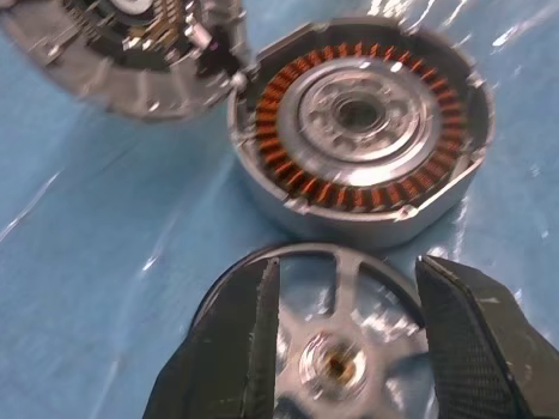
(1) Quick one: how much further out is the point at (110, 168) than the point at (496, 255)? Tell me briefly.
Solution: Roughly 1.3 inches farther from the camera.
(2) Does the point at (46, 70) lie farther from the camera than the point at (518, 34)? (yes/no)
Solution: No
(3) which is nearer, the point at (259, 301) or the point at (389, 241)
Tell me briefly.
Solution: The point at (259, 301), it seems.
(4) the depth at the point at (545, 97)? Tell me briefly.
Solution: Its depth is about 8.1 inches.
(5) Please estimate how far the point at (518, 34) lies from the point at (389, 241). Tell me briefly.
Solution: I'd say 5.5 inches.
(6) The point at (259, 301) to the point at (46, 70), how far? Tell me briefly.
Solution: Straight line: 3.9 inches.
